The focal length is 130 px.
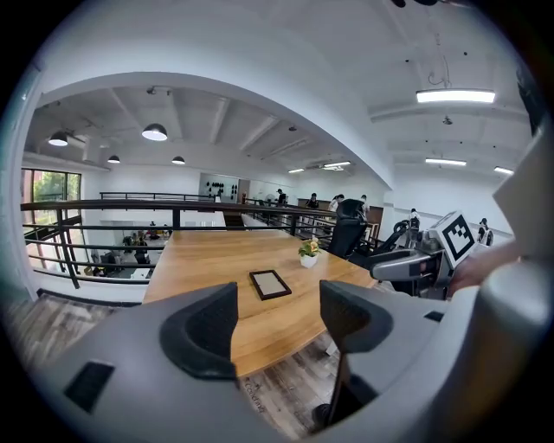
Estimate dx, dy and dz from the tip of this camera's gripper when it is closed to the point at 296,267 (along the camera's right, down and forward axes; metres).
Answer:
(0.087, 0.187, 0.515)

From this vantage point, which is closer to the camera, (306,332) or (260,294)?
(306,332)

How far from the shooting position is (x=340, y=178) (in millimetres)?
5415

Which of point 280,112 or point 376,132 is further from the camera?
point 376,132

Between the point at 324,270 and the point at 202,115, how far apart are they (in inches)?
190.76

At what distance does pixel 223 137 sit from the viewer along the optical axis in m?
4.410

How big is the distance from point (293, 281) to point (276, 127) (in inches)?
176.23

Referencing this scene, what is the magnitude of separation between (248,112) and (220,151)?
8.445ft

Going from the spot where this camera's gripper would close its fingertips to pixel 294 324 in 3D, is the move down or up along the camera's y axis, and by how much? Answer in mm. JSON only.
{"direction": "down", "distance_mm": 234}

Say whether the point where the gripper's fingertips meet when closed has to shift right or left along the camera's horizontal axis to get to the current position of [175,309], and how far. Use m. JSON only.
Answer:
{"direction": "left", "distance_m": 0.057}

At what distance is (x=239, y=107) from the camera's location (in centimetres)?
284.8

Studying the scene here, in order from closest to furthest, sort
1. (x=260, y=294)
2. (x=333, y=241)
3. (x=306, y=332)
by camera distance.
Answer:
(x=306, y=332) → (x=260, y=294) → (x=333, y=241)

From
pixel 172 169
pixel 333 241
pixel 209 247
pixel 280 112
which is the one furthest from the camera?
pixel 172 169

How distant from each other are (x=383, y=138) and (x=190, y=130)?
20.887 ft

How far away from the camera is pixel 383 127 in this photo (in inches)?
95.62

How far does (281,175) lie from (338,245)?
5281 millimetres

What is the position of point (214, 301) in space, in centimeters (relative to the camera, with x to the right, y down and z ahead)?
(-3.5, 4.5, 6.1)

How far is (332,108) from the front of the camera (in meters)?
1.650

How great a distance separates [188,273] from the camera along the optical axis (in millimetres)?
427

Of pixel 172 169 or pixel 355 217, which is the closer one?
pixel 355 217

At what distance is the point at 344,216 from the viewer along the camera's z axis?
1.003 metres

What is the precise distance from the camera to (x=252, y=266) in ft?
1.915

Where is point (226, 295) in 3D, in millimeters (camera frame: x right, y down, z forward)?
(-32, 48, 73)

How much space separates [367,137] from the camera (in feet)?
7.820

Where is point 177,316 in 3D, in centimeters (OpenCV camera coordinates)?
(-4.4, 4.3, 4.2)

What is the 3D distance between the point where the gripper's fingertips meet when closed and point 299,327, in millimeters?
301

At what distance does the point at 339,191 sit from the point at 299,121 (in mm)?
4729
